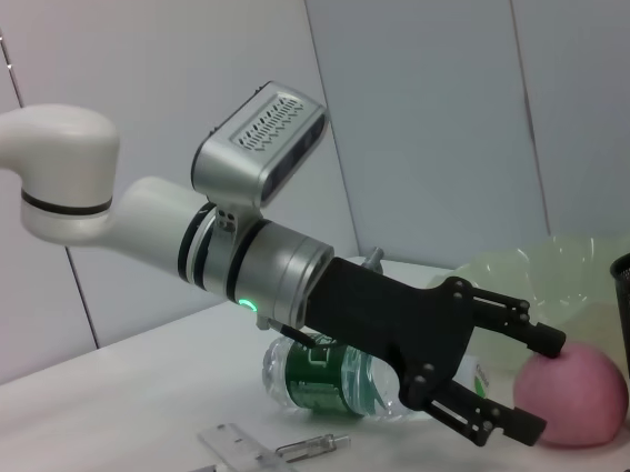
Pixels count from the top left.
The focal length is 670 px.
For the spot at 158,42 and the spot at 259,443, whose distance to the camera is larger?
the spot at 158,42
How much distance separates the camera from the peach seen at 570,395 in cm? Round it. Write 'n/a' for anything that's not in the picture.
approx. 40 cm
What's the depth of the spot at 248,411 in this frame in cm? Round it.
approx. 57 cm
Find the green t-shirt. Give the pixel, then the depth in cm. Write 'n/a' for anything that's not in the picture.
n/a
